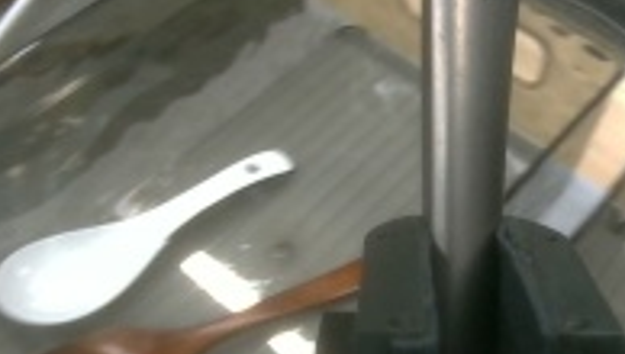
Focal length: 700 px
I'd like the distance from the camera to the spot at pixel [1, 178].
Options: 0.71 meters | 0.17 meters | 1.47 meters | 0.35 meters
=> 0.35 meters
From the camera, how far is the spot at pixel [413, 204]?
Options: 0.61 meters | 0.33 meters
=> 0.33 meters
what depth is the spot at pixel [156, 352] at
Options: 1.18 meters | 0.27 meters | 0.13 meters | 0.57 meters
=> 0.27 meters
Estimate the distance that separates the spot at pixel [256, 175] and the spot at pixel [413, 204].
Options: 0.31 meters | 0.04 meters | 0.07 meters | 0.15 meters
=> 0.07 meters
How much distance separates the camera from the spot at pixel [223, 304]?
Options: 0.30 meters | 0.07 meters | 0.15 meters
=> 0.30 meters
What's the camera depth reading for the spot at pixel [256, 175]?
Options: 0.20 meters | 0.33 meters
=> 0.33 meters
